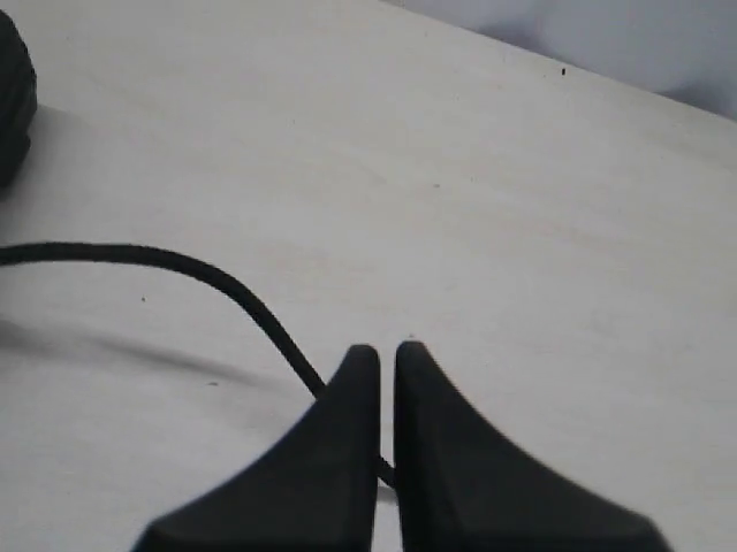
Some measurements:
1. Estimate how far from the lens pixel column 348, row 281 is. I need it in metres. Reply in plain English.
The camera is separated from pixel column 348, row 281 by 0.311 m.
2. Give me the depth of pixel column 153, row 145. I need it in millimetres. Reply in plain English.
Pixel column 153, row 145 has a depth from the camera of 322 mm.
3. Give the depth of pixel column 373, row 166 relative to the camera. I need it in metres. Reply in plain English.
Pixel column 373, row 166 appears at a camera distance of 0.361 m.
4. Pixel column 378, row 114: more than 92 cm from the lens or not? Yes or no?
no
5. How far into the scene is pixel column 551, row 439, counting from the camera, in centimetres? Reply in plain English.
In camera coordinates, pixel column 551, row 439 has a depth of 29.5 cm.
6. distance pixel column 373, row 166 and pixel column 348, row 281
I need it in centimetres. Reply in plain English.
Taking depth into account, pixel column 373, row 166 and pixel column 348, row 281 are 8.8 cm apart.
